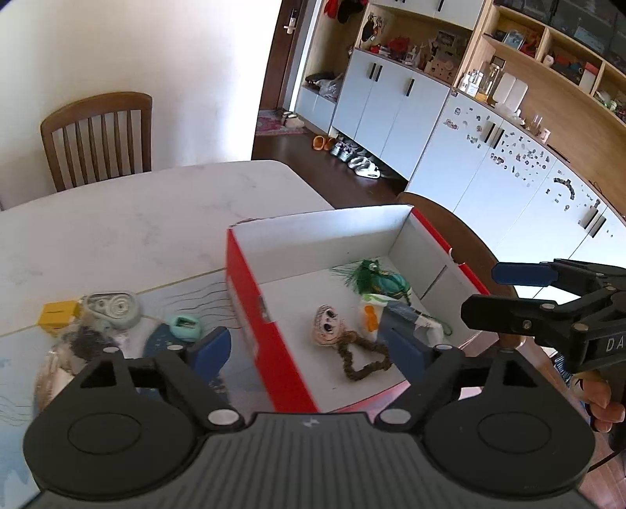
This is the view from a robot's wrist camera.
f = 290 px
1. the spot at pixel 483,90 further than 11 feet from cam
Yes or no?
no
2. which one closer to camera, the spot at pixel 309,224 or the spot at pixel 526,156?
the spot at pixel 309,224
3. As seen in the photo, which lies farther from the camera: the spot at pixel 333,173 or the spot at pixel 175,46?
the spot at pixel 333,173
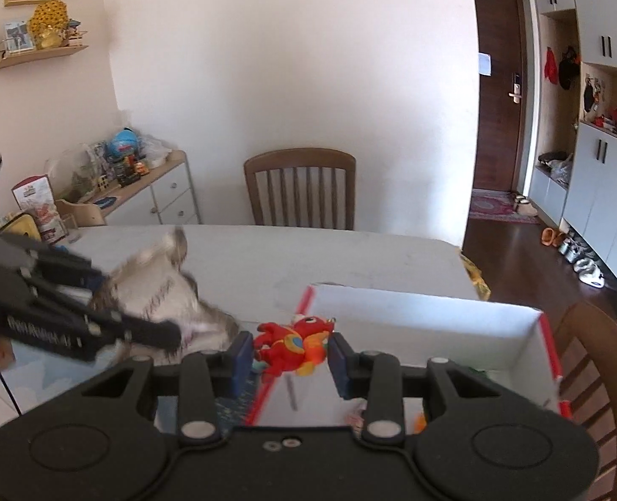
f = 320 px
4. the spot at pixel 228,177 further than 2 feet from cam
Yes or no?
yes
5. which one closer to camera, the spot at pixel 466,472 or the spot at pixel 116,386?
the spot at pixel 466,472
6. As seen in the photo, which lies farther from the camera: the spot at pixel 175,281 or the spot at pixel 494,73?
the spot at pixel 494,73
